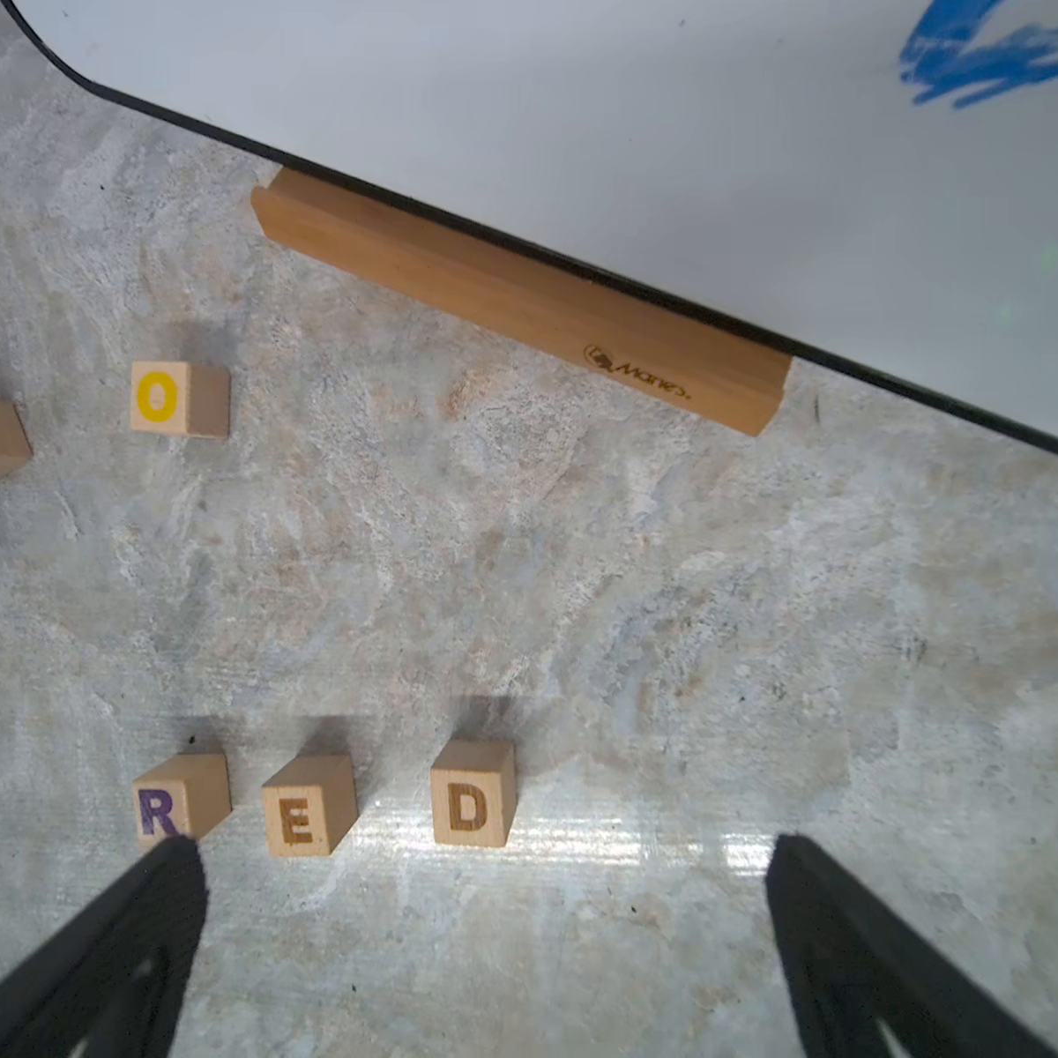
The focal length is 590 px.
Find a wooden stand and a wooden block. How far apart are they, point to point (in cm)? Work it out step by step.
Wooden stand: pixel (666, 354), depth ≈ 18.6 cm
Wooden block: pixel (472, 777), depth ≈ 23.9 cm
Offset in the image plane ≈ 15.8 cm
Depth offset = 23.9 − 18.6 = 5.3 cm
Distance = √(offset in the image plane² + depth offset²) = √(15.8² + 5.3²) = 16.7 cm
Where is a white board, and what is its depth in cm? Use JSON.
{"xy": [1054, 207], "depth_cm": 12.3}
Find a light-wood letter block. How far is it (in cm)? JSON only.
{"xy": [183, 802], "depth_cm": 26.9}
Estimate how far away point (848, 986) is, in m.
0.076
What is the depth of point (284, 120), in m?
0.200
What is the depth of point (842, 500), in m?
0.232
